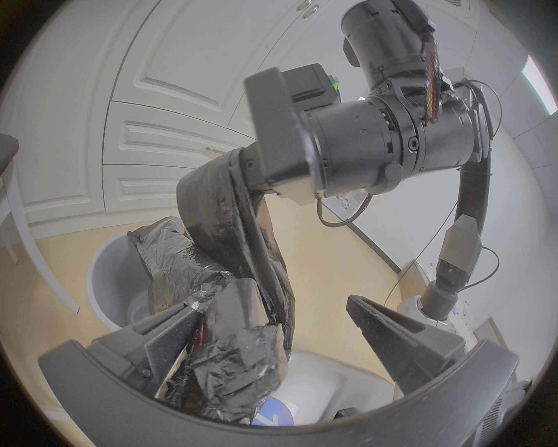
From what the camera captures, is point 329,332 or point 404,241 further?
point 404,241

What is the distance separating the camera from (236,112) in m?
0.472

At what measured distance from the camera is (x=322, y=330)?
1.885 feet

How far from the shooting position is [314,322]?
0.587m

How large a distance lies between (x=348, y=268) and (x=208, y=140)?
124.8 centimetres

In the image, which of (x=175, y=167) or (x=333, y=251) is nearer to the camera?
(x=175, y=167)

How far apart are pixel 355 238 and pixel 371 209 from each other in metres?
0.488

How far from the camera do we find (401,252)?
5.442ft

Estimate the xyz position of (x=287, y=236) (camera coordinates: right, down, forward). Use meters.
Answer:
(0.062, 0.083, 1.040)

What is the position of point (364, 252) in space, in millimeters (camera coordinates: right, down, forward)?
(1015, 335, 1624)

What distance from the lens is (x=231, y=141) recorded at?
55.3 centimetres

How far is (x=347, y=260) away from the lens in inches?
48.31

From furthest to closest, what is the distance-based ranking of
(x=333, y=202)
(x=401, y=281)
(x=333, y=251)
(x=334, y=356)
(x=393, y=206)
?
(x=333, y=202), (x=393, y=206), (x=401, y=281), (x=333, y=251), (x=334, y=356)

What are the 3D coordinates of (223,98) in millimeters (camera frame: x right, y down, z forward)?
(-184, -426, 399)

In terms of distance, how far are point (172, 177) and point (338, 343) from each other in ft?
3.260

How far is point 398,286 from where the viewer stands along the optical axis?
4.728 ft

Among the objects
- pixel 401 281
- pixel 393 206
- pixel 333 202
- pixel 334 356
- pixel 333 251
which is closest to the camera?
pixel 334 356

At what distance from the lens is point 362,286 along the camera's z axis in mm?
1035

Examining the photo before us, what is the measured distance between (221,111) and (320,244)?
111.2cm

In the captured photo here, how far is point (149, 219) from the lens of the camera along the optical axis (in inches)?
20.35

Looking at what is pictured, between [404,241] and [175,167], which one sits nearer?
[175,167]

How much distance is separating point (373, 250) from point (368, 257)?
15.74 inches

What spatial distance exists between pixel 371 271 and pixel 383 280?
210 millimetres
